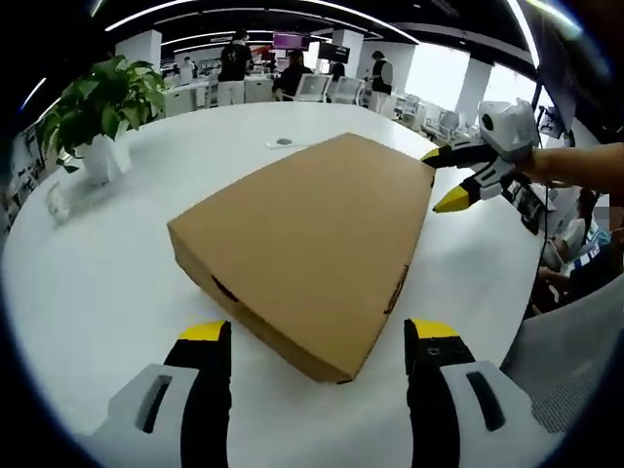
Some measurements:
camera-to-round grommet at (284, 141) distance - 46.7 centimeters.
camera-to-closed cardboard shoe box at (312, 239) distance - 13.1 centimeters.
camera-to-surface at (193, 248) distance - 11.1 centimeters.
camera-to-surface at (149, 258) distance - 19.1 centimeters.
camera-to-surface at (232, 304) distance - 10.9 centimeters.
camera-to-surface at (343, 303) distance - 10.3 centimeters.
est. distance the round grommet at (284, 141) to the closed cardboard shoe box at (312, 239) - 41.2 centimeters.
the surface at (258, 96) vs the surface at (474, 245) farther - The surface at (258, 96).
